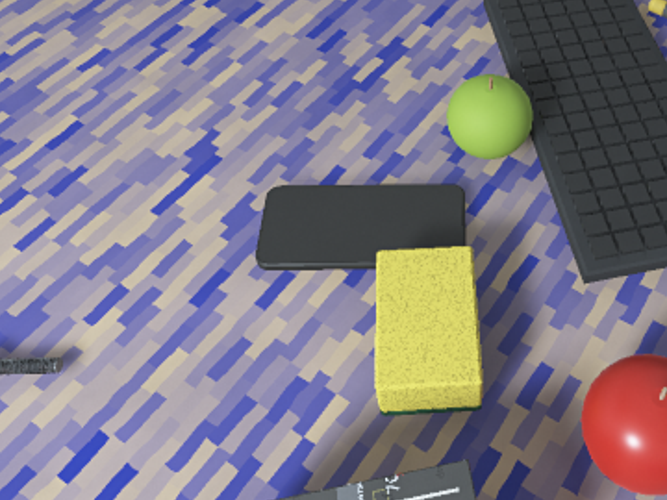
(1) depth of the phone at [356, 225]
[A] 57 cm
[B] 27 cm
Solution: A
(2) Distance of the spot at [284, 195] from the lens?
[A] 59 cm
[B] 247 cm
[C] 121 cm
Solution: A
(3) Could you work out the distance between the spot at [627, 219] and the phone at [356, 225]?
[A] 12 cm
[B] 47 cm
[C] 30 cm
[D] 19 cm
Solution: D
(4) am i right that the spot at [627, 219] is further from camera than the spot at [504, 56]
[A] No
[B] Yes
Solution: A
(5) Quick one: depth of the spot at [276, 60]?
[A] 68 cm
[B] 112 cm
[C] 185 cm
Solution: A
(6) Estimate depth: the spot at [412, 236].
[A] 55 cm
[B] 12 cm
[C] 6 cm
[D] 26 cm
Solution: A
(7) Estimate the distance that separates the spot at [284, 195] and the spot at [412, 236].
[A] 6 cm
[B] 17 cm
[C] 10 cm
Solution: C
